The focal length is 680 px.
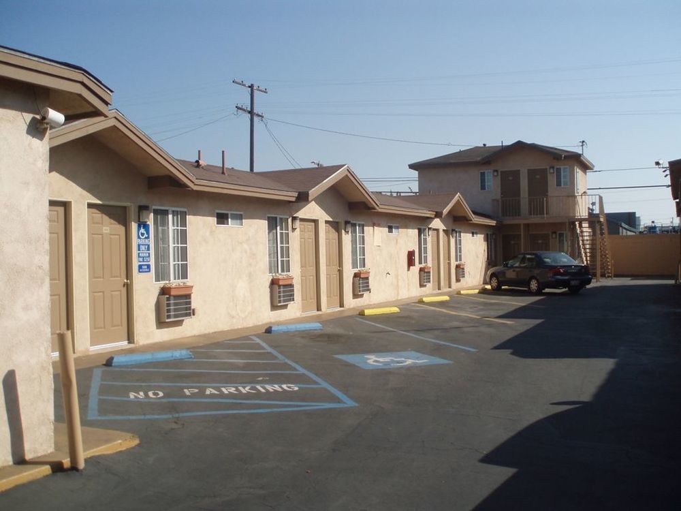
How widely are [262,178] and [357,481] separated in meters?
13.4

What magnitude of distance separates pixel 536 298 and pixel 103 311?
1638cm

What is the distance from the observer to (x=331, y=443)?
22.0ft

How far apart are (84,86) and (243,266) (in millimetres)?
8633

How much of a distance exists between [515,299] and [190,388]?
16349mm

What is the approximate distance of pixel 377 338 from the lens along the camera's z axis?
13906 millimetres

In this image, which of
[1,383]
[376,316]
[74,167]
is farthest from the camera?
[376,316]

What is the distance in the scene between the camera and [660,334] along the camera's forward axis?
14.3m

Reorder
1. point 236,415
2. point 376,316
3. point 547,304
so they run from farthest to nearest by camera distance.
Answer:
point 547,304 → point 376,316 → point 236,415

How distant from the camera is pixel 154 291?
1265 cm

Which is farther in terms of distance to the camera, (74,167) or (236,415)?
(74,167)

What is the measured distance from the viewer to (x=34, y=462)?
575 centimetres

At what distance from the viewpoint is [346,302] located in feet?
64.6

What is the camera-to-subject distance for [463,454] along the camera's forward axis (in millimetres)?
6281

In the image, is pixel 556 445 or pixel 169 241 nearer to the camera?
pixel 556 445

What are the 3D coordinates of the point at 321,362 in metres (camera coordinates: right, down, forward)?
(-0.31, 1.77, 11.23)

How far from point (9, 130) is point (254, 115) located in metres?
32.4

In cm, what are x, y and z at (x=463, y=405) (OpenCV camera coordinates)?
(149, 181, 820)

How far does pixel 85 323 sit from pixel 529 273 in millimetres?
18149

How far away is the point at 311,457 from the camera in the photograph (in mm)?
6254

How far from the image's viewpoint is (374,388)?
9258mm

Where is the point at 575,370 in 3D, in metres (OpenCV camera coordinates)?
(3.57, 1.76, 10.30)
